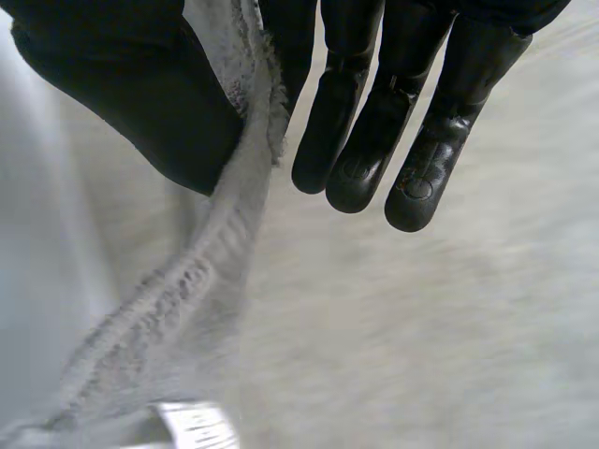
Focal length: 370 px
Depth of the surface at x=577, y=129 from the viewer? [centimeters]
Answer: 62.1
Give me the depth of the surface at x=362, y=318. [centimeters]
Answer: 56.6
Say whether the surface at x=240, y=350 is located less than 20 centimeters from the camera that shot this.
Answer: No.
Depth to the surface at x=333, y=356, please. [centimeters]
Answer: 55.5
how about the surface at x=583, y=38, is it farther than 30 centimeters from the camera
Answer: Yes.
